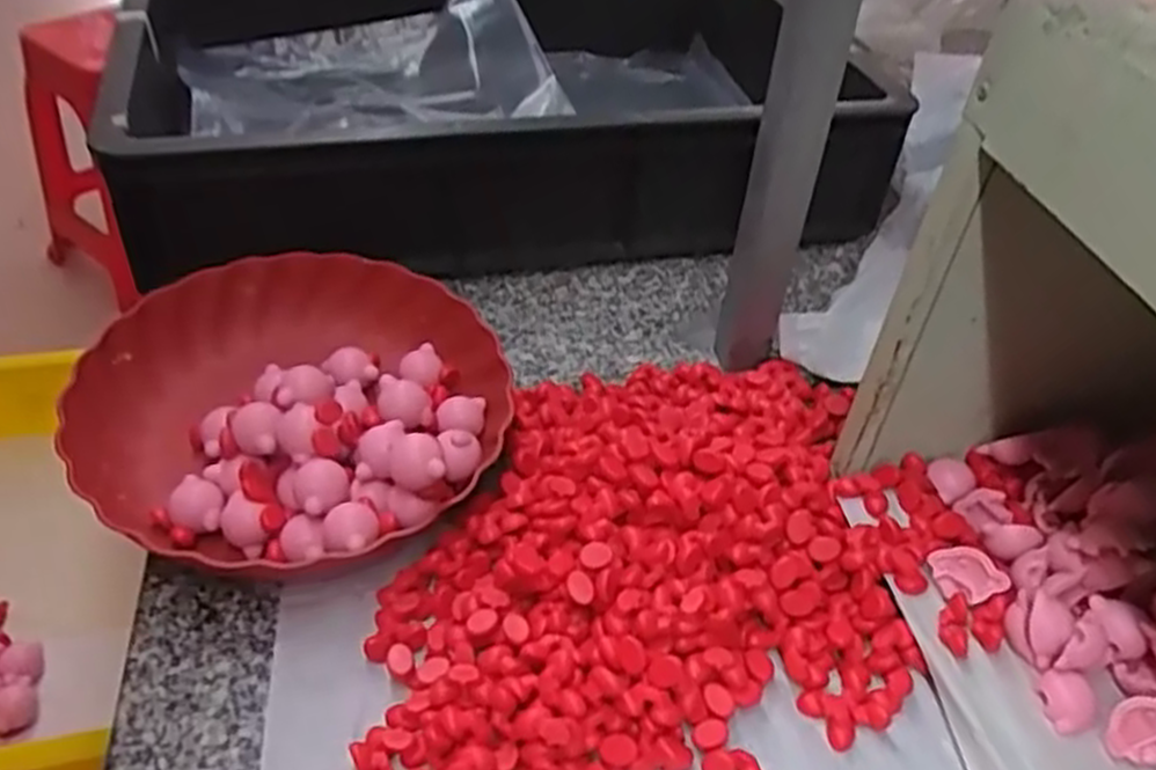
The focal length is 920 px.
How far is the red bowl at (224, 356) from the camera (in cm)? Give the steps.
Edges: (57, 413), (512, 413)
Real span ~ 27.1 cm
Apparent span = 512 - 57 = 455 px
Depth = focal length * real span / apparent span = 920 * 27.1 / 455 = 54.8 cm
